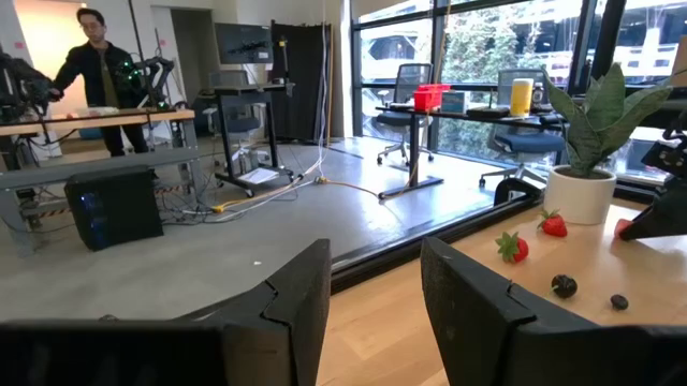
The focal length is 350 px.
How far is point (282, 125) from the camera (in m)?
4.720
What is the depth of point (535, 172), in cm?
301.5
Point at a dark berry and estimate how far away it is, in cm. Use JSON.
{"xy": [564, 284], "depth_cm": 38.5}
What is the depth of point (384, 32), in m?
4.255
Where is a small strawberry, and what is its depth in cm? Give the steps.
Location: (513, 250)
Edge pixels: (502, 237), (523, 260)
Size in the image = √((523 − 502)² + (260 − 237)²) = 31 px
Actual size ≈ 4.0 cm
Depth = focal length × actual size / size in the image = 350 × 4.0 / 31 = 45.2 cm
